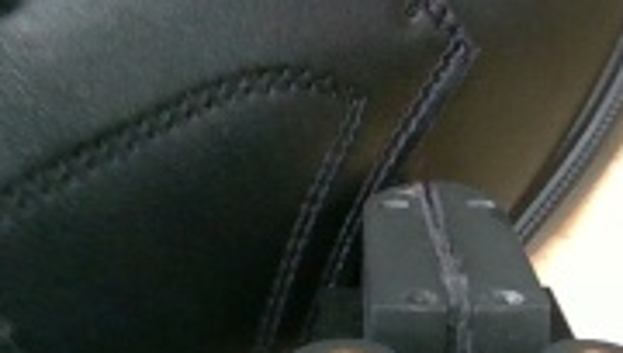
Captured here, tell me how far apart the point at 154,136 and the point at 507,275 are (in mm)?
42

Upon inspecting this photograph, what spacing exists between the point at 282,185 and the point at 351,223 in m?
0.015

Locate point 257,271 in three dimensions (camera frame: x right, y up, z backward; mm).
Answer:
(-6, -12, -93)

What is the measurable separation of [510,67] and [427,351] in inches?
2.24

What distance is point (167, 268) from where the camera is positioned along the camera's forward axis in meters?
0.087

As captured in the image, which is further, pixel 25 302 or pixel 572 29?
pixel 572 29

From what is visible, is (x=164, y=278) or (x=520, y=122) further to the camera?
(x=520, y=122)

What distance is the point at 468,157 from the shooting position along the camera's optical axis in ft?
0.392

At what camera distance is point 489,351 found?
0.258ft

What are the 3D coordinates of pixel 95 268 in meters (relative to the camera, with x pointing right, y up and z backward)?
(-0.023, -0.010, -0.083)

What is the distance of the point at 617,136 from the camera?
0.138 metres

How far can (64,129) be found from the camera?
81mm

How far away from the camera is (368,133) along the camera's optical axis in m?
0.100

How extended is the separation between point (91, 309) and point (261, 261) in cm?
2.1

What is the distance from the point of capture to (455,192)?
4.25 inches

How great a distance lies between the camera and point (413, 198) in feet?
0.344

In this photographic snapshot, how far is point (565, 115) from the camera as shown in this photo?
0.135m

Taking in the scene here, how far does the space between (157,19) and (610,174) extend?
9.3cm

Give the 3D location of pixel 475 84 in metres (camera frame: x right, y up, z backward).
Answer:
(0.025, 0.014, -0.113)
